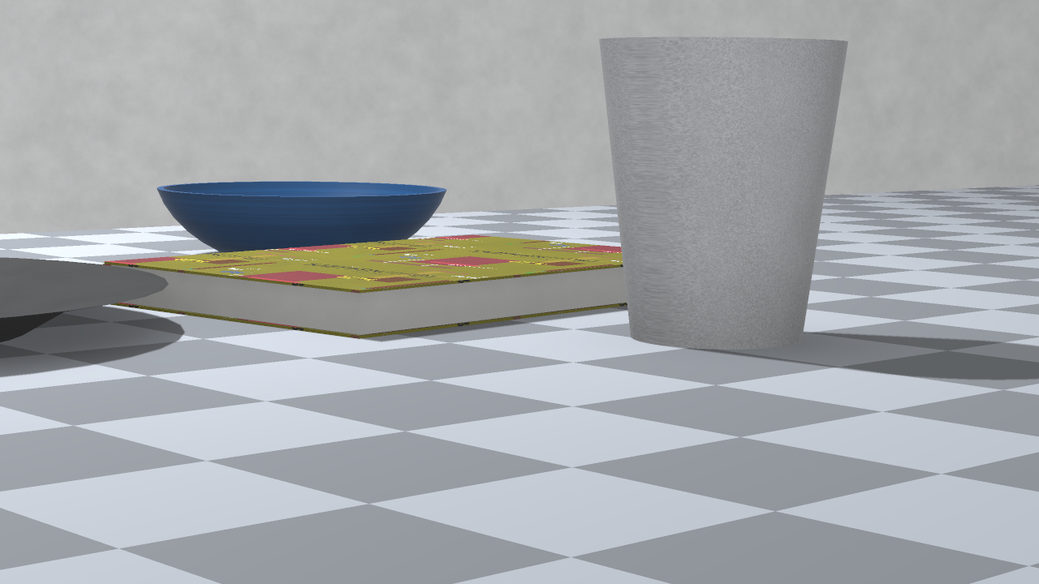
**Determine the distance from the cup near (720, 182) to the book near (388, 284).**
12.2 centimeters.

**How much distance separates the camera from the cup near (720, 182)?**
60.0 centimeters.

**Pick the nearer of the book near (388, 284) and the bowl near (299, 214).**
The book.

